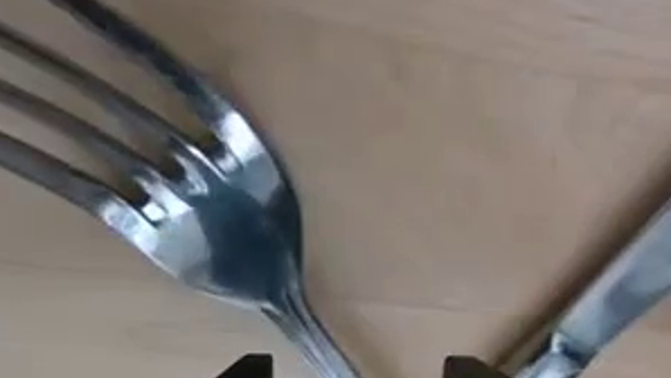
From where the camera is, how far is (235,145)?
109 millimetres

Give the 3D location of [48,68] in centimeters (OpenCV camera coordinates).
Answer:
(-4.0, -1.7, 10.1)

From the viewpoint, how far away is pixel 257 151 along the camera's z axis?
0.362ft

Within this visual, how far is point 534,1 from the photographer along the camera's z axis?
0.360ft

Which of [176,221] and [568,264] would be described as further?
[568,264]

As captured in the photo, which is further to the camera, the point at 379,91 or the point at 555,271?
the point at 555,271

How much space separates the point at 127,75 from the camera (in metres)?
0.103

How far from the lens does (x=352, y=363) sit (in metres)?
0.139

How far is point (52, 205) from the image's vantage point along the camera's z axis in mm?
112

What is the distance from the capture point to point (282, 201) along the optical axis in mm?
115

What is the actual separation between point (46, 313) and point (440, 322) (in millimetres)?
72

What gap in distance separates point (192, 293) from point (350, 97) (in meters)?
0.044

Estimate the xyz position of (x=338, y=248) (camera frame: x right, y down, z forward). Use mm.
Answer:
(0, 10, 126)

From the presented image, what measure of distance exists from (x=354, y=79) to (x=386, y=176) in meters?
0.018

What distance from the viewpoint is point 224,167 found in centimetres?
11.1

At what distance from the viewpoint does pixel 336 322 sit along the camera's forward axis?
0.134 metres

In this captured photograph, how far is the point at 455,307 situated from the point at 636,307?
0.033m

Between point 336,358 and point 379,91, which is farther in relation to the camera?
point 336,358

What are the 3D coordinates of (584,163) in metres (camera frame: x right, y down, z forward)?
(0.041, -0.004, 0.125)

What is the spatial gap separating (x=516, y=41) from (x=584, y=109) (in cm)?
1.7
